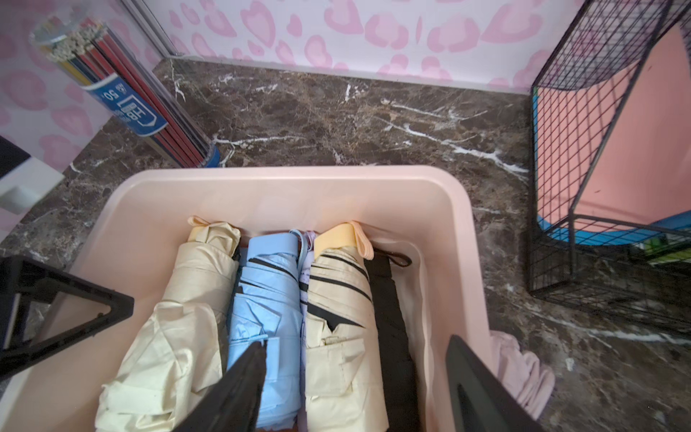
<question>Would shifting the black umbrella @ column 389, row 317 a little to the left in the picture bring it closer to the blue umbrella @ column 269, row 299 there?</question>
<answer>yes</answer>
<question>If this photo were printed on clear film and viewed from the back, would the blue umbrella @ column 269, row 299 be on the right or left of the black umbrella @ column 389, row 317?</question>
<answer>right</answer>
